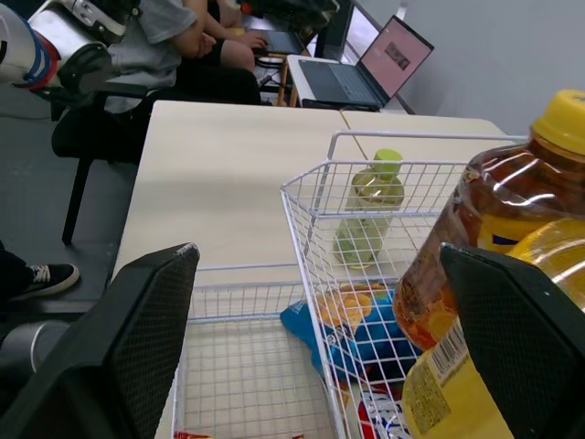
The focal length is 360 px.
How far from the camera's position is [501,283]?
0.076m

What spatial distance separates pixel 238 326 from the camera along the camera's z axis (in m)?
0.382

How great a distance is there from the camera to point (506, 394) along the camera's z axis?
2.85 inches

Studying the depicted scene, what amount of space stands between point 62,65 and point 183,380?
33.6cm

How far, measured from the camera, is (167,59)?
108.1cm

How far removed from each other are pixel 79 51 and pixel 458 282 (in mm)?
425

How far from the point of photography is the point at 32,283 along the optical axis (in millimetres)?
1131

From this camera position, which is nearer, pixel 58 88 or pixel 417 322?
pixel 417 322

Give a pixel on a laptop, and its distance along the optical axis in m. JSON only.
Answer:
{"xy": [366, 74], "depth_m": 1.195}

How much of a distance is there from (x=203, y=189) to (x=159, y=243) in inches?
4.72

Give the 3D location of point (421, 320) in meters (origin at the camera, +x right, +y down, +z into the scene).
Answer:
(0.074, 0.057, 0.207)

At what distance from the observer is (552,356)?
0.061 metres

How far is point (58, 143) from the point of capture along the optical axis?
43.39 inches

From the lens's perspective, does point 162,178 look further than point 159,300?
Yes

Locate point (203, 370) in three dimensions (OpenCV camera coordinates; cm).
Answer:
(-8.6, 14.2, 34.0)

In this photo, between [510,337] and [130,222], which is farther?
[130,222]

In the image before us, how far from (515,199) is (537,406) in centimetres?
10.6

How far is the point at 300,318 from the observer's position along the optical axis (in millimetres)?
361
